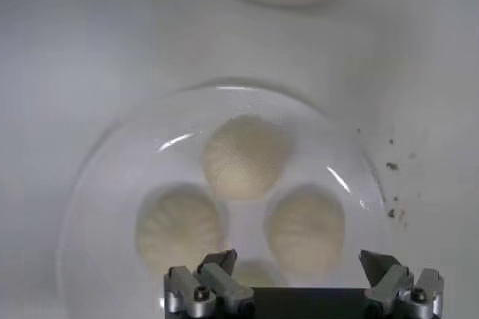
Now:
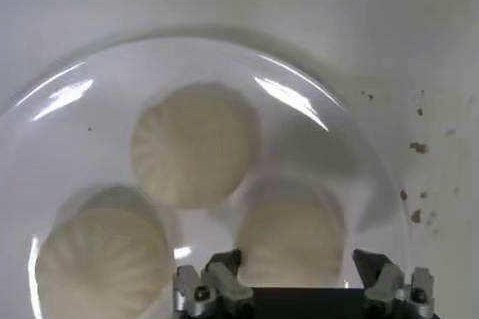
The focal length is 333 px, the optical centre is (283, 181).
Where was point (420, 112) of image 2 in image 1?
[391, 142]
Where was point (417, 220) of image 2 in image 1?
[392, 216]
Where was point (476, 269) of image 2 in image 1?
[435, 252]
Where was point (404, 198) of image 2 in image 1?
[383, 200]
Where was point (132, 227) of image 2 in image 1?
[201, 210]
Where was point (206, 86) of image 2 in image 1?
[251, 118]
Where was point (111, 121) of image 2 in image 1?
[186, 139]
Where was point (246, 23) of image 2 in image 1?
[275, 79]
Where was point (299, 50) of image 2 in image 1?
[311, 98]
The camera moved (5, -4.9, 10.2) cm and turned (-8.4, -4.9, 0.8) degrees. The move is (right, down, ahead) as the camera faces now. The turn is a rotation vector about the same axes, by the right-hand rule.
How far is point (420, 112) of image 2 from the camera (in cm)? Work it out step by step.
In image 1: (391, 142)
Lens distortion: small
Without the rotation = (391, 142) rotated by (8.4, 4.9, -0.8) degrees = (426, 87)
Disparity in y = 87 − 112 = -25 px
Pixels from centre = 87 − 181 = -94 px
Depth = (focal length × move down − pixels from centre × move ahead) ÷ disparity = (333 × (-4.9) − (-94) × 10.2) ÷ (-25) = (-1631.7 − (-958.8)) ÷ (-25) = -672.9 ÷ (-25) = 26.9 cm
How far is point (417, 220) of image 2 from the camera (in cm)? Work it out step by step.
In image 1: (392, 216)
Lens distortion: small
Without the rotation = (392, 216) rotated by (8.4, 4.9, -0.8) degrees = (424, 166)
Disparity in y = 166 − 220 = -54 px
Pixels from centre = 166 − 181 = -15 px
Depth = (focal length × move down − pixels from centre × move ahead) ÷ disparity = (333 × (-4.9) − (-15) × 10.2) ÷ (-54) = (-1631.7 − (-153)) ÷ (-54) = -1478.7 ÷ (-54) = 27.4 cm
